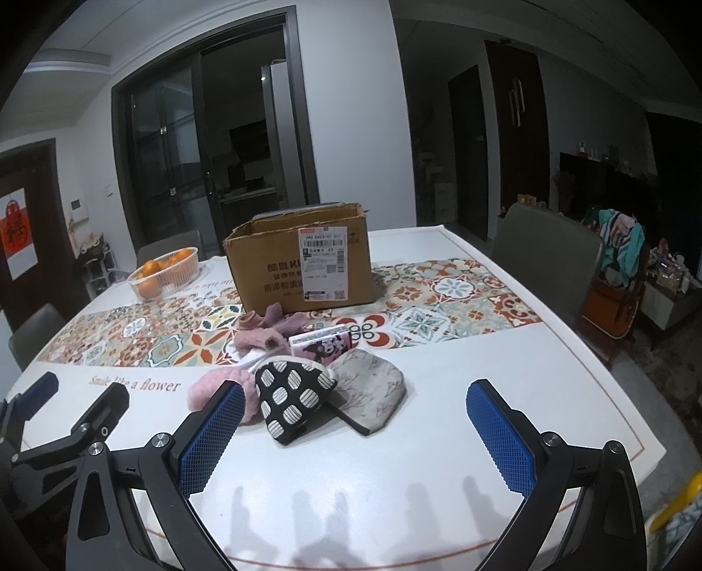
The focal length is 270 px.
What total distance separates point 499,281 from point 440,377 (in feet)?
0.962

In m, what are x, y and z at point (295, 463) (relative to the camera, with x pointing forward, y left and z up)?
(0.222, 0.057, -0.153)

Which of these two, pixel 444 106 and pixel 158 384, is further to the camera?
pixel 444 106

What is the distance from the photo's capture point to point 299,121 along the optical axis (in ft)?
4.362

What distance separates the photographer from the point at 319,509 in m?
0.180

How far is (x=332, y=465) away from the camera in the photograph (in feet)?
0.718

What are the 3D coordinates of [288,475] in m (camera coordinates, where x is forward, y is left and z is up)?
(0.211, 0.062, -0.161)

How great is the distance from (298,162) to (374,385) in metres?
1.633

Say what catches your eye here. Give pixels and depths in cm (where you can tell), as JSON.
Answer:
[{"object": "open cardboard box", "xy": [303, 267], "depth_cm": 42.3}, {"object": "small tissue pack", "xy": [323, 345], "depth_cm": 30.4}, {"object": "white table", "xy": [438, 424], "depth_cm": 24.4}, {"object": "grey printed pouch", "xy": [373, 387], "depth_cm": 28.4}, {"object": "fluffy pink headband", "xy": [206, 391]}]

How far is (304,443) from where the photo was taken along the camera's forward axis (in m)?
0.243

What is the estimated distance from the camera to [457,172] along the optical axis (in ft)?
10.596

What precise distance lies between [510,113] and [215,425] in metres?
2.980

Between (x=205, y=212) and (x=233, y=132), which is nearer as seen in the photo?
(x=205, y=212)

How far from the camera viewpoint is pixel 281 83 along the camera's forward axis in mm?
1308

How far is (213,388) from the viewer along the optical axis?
243mm

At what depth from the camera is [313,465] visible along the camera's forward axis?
0.220m

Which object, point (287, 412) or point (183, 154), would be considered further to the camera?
point (183, 154)

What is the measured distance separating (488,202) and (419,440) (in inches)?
118.41
